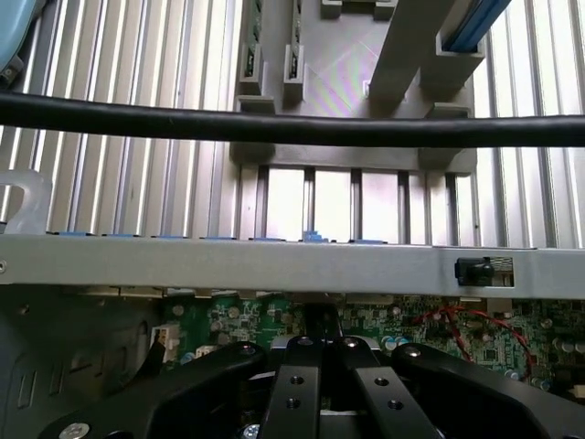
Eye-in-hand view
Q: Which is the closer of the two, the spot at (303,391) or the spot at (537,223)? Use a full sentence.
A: Of the two, the spot at (303,391) and the spot at (537,223), the one nearest the camera is the spot at (303,391).
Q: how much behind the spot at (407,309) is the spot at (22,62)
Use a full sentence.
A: The additional distance from the camera to the spot at (22,62), beyond the spot at (407,309), is 5.4 centimeters.
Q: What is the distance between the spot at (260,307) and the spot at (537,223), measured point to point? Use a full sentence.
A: The distance from the spot at (260,307) to the spot at (537,223) is 23.7 centimeters.
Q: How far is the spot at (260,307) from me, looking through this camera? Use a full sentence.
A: The spot at (260,307) sits 26.8 centimeters from the camera.
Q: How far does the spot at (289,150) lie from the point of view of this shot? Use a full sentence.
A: Along the camera's viewing axis, the spot at (289,150) is 30.4 centimeters out.
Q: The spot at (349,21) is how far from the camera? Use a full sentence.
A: From the lens, the spot at (349,21) is about 32.4 centimeters away.
